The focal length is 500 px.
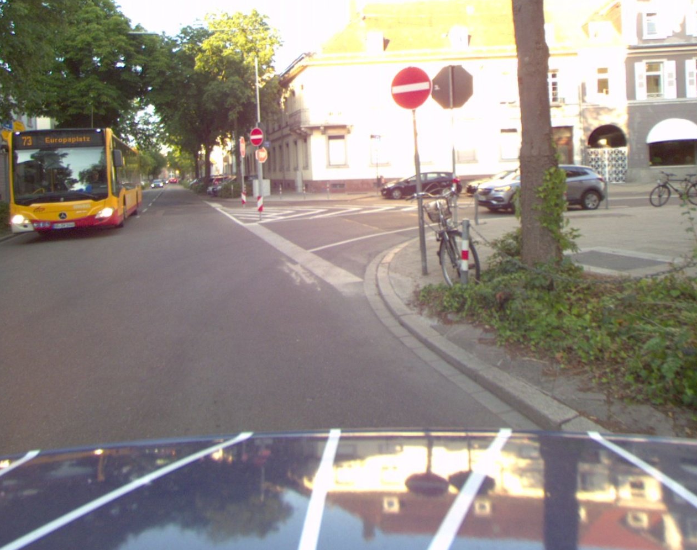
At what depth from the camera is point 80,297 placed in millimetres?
7093

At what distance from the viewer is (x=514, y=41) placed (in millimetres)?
4700

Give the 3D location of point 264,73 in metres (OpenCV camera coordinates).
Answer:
(-5.44, -12.88, 30.39)

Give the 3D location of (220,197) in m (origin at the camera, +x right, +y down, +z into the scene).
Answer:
(-8.81, -5.39, 34.00)

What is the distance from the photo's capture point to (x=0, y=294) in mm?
7702

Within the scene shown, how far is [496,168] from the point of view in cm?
3099

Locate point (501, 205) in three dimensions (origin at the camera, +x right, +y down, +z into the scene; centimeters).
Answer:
(507, -236, 1668)

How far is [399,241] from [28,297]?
7384mm

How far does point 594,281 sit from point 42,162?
12.9 m

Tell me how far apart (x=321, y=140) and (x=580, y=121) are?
52.7ft

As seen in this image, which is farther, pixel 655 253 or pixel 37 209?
pixel 37 209

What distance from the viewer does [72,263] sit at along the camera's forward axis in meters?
9.99

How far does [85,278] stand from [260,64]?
2597cm

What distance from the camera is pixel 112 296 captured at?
282 inches

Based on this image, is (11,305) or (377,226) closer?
(11,305)

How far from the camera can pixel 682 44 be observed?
28.3m

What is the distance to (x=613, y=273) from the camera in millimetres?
6855

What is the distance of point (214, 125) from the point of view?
42391 mm

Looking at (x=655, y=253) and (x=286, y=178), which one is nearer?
(x=655, y=253)

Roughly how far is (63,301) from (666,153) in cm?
4013

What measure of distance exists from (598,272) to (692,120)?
3024 centimetres

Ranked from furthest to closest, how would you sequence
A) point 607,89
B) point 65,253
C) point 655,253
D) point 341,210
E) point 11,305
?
point 607,89
point 341,210
point 65,253
point 655,253
point 11,305

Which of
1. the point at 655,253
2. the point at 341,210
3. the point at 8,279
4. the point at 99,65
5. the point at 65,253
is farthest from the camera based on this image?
the point at 99,65
